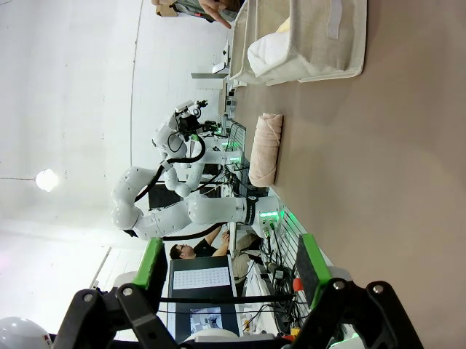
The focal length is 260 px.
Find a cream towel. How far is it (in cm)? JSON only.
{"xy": [265, 148], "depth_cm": 73.6}
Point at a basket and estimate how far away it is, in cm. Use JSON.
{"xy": [314, 44], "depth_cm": 33.6}
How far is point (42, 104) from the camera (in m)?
3.942
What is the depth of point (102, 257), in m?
3.539
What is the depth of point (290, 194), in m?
0.660
